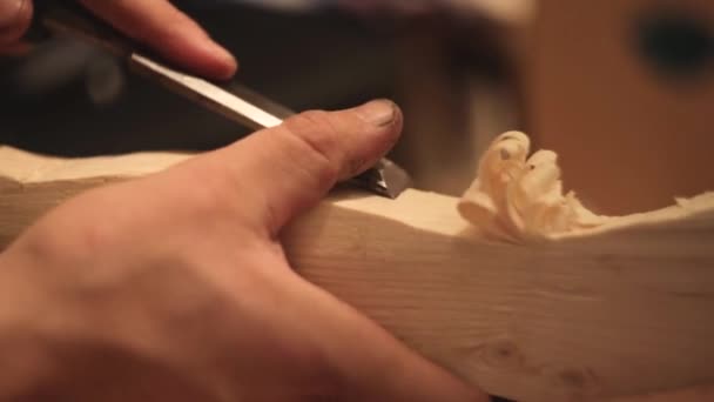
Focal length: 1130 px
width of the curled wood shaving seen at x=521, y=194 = 3.4 cm
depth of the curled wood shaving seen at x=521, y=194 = 39.7 cm
